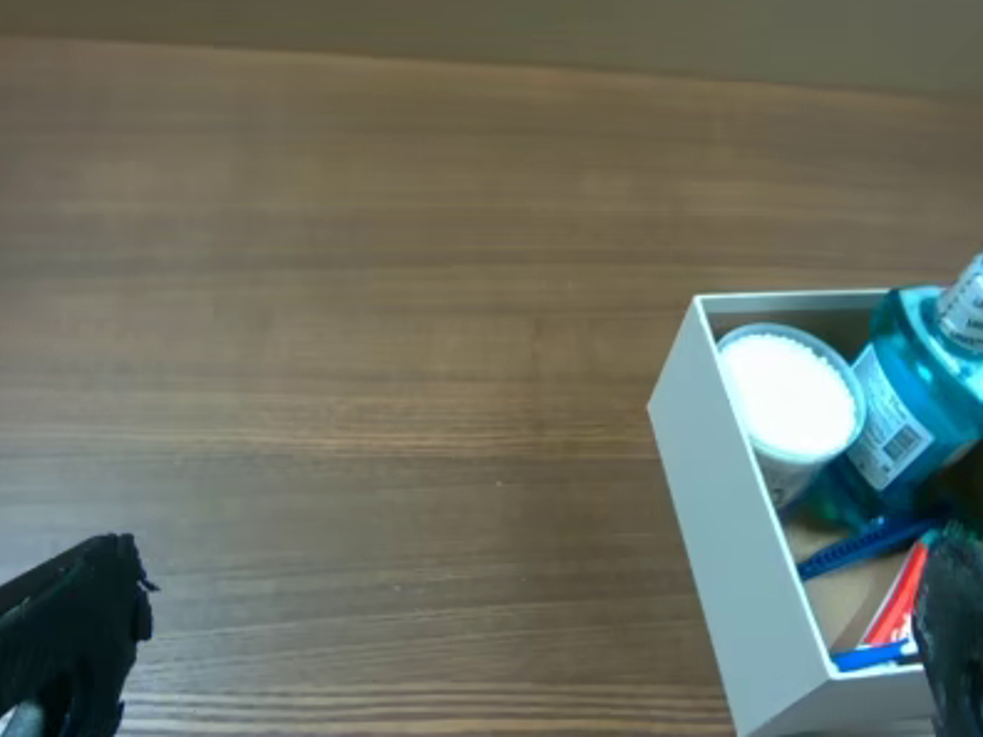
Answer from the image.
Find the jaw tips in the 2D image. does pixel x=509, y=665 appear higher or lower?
lower
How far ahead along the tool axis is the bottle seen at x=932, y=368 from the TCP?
~24.1 cm
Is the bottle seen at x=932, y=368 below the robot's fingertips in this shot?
no
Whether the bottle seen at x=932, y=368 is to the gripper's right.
yes
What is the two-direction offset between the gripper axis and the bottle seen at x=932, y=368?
right 18.2 cm, down 11.9 cm
